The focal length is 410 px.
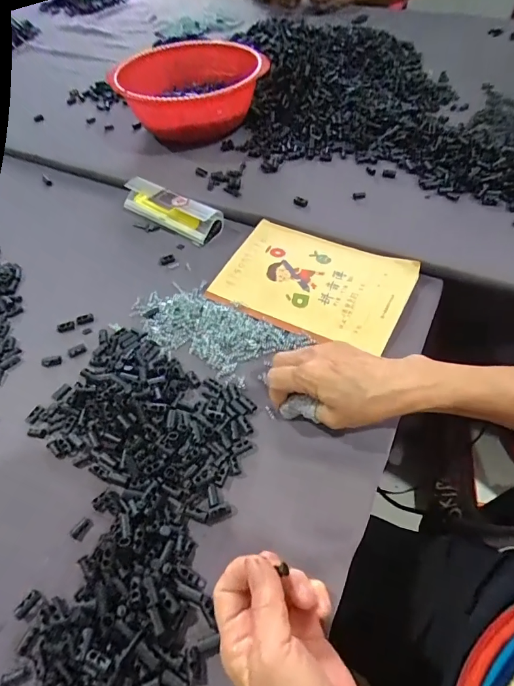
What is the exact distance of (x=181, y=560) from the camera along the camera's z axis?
30.6 cm

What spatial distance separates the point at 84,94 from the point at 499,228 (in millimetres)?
818

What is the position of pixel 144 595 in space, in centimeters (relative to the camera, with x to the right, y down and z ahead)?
(-7.8, 17.4, 28.0)

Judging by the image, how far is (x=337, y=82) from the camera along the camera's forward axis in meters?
0.695

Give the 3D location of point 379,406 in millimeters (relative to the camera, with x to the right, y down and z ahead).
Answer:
(95, 50, 315)

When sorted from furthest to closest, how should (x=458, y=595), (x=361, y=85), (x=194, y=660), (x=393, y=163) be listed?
(x=361, y=85) → (x=393, y=163) → (x=458, y=595) → (x=194, y=660)

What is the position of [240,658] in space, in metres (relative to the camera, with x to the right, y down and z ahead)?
(-0.010, 0.182, 0.234)

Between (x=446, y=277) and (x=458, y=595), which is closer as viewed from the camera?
(x=458, y=595)

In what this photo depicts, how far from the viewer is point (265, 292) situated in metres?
0.467

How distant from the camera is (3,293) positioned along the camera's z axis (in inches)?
19.59

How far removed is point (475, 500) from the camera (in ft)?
2.318

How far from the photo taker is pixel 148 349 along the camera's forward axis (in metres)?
0.435

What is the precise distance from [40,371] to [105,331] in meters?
0.078

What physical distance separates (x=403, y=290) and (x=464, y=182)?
21.4 centimetres

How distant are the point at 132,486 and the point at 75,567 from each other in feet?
0.226

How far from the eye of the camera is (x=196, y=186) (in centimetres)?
59.6

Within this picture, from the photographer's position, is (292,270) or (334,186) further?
(334,186)

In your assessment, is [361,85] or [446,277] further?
[361,85]

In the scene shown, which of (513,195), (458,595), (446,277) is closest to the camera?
(458,595)

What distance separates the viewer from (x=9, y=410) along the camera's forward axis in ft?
1.322

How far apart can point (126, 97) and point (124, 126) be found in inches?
5.10

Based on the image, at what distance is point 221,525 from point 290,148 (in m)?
0.553

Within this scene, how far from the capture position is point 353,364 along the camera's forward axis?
1.088 ft
